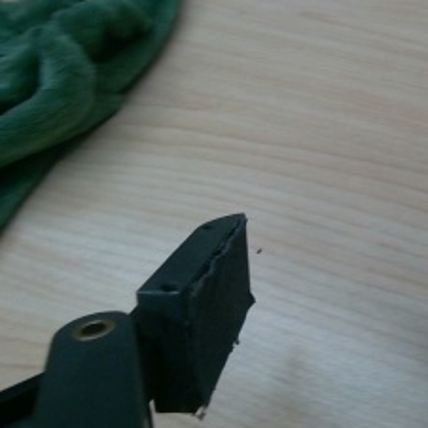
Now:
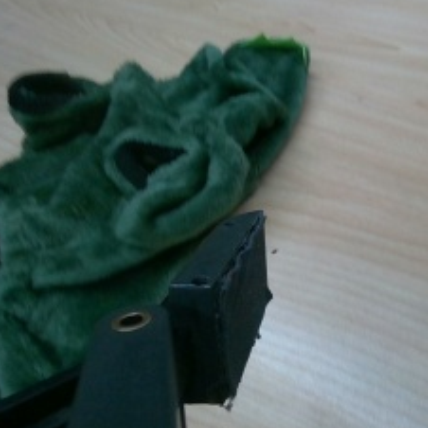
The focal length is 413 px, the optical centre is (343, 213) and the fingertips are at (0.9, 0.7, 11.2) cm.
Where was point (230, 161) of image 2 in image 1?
[65, 61]
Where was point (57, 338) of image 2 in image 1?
out of view
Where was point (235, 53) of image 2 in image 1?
out of view
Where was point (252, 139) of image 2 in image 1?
[100, 44]
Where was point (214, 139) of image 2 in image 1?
[45, 37]
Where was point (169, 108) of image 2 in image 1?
[15, 27]
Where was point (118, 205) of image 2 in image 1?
out of view
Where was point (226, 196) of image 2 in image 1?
[65, 100]
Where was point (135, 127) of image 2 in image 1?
out of view
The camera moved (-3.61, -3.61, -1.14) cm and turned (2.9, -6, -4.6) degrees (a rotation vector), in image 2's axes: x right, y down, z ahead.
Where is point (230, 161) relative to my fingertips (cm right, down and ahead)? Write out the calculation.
In image 1: (65, 61)
Lens distortion: small
With the camera's turn undone = (65, 61) rotated by (-2.9, 6, 4.6) degrees = (139, 74)
Parallax in x = 139 - 230 = -91 px
Pixels from centre = 139 - 343 = -204 px
Depth = (focal length * move right - pixels from centre * move ahead) / parallax = (413 * (-3.61) - (-204) * (-1.14)) / (-91) = (-1490.93 - 232.56) / (-91) = -1723.49 / (-91) = 18.9 cm
Right of the camera = (x - centre x) * depth / focal length = (230 - 343) * 18.9 / 413 = -5.2 cm
Down from the camera = (y - centre y) * depth / focal length = (161 - 213) * 18.9 / 413 = -2.4 cm
From the fingertips = (right, down, depth) - fingertips = (-5.2, -2.4, 18.9) - (0.9, 0.7, 11.2) = (-6.1, -3.1, 7.7) cm
If I closed now, would that point be between the fingertips? no
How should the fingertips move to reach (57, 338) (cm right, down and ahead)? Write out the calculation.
In image 1: out of view, so can't triangulate
Depth ~ 15.9 cm
Right of the camera = (x - centre x) * depth / focal length = (57 - 343) * 15.9 / 413 = -11.0 cm
Down from the camera = (y - centre y) * depth / focal length = (338 - 213) * 15.9 / 413 = 4.8 cm
From the fingertips = (right, down, depth) - fingertips = (-11.0, 4.8, 15.9) - (0.9, 0.7, 11.2) = (-11.9, 4.1, 4.7) cm
If I closed now, would that point be between the fingertips? no
